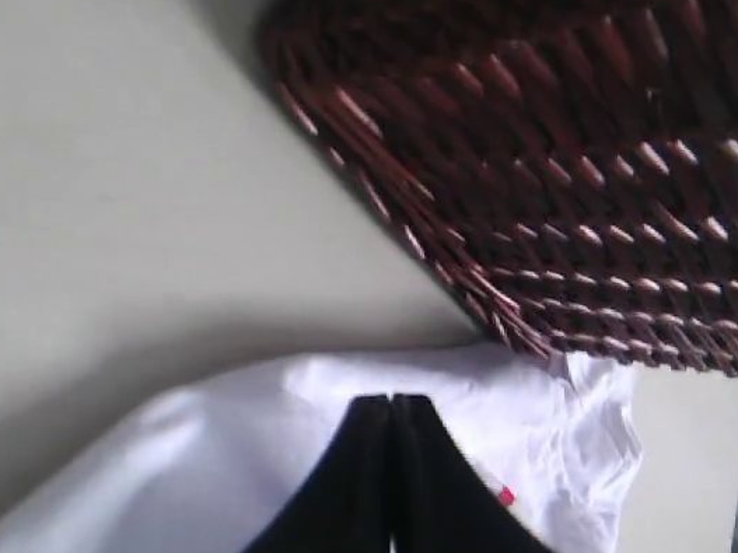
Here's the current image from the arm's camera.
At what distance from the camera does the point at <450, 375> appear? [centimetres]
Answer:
34.6 centimetres
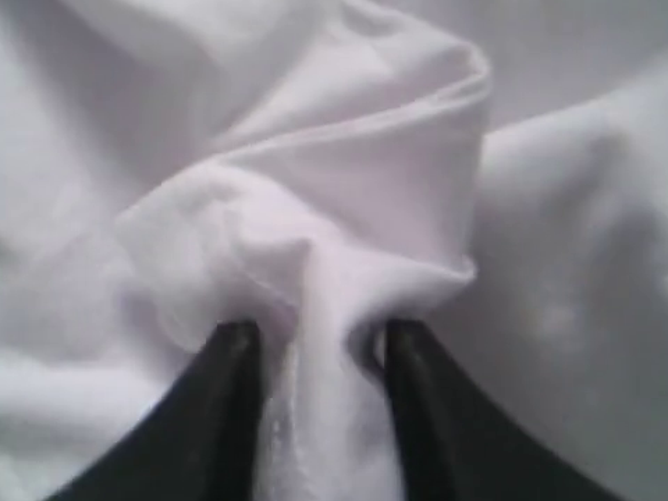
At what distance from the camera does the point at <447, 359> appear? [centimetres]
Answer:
10.2 centimetres
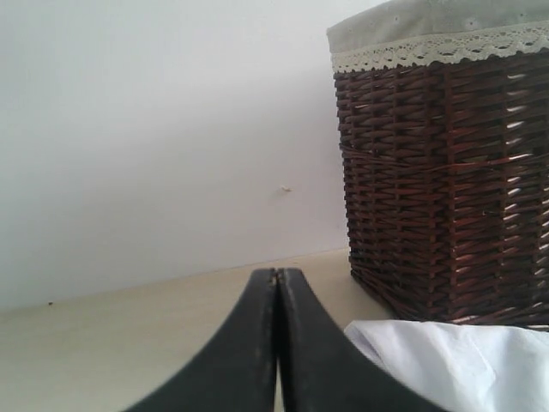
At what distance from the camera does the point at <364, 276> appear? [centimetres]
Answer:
60.2 centimetres
